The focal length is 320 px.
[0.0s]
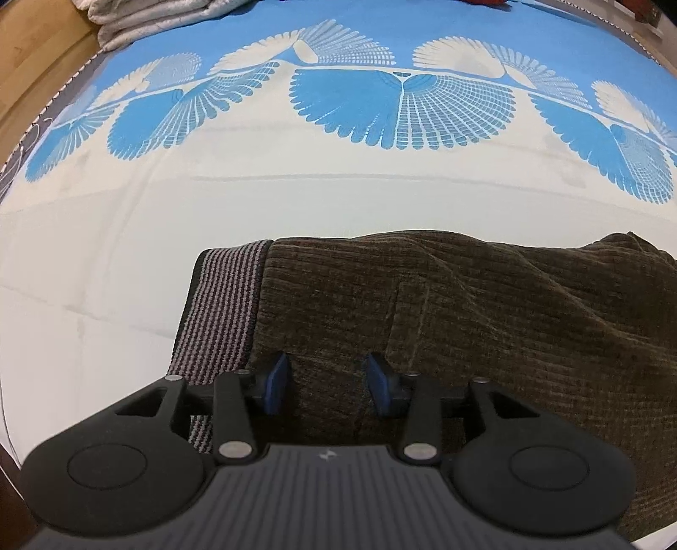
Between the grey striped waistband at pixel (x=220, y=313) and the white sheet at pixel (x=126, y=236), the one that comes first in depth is the grey striped waistband.
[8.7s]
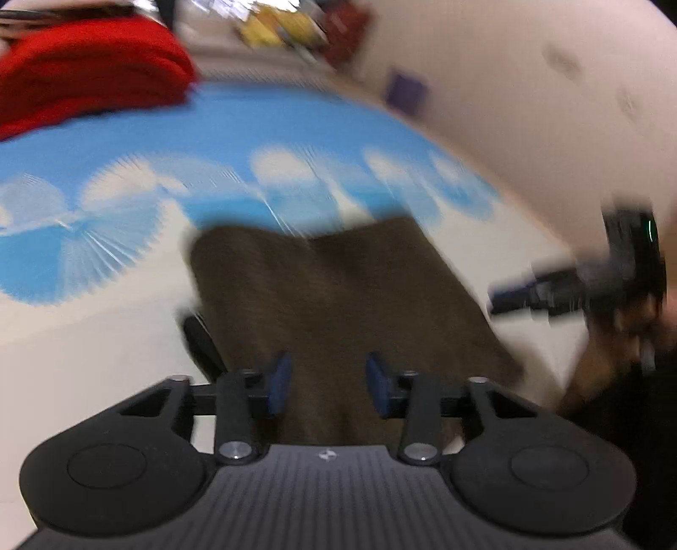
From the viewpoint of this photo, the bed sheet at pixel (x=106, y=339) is 9.3 inches away.
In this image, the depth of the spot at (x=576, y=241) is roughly 41.2 inches.
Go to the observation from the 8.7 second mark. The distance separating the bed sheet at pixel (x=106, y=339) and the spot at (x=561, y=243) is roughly 45.3 inches.
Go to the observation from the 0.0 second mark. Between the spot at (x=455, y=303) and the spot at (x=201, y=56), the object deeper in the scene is the spot at (x=201, y=56).
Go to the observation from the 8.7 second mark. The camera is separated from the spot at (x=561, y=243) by 32.7 inches.
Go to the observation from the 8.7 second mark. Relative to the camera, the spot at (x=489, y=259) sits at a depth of 23.1 inches.
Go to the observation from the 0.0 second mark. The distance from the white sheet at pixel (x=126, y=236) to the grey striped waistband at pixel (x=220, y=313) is 7.3 inches.
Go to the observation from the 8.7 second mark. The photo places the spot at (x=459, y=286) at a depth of 14.2 inches.
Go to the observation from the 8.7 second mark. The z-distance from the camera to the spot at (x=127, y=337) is 9.7 inches.
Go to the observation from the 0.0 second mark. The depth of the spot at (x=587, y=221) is 8.5 inches.
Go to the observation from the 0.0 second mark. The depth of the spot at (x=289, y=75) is 13.1 inches.
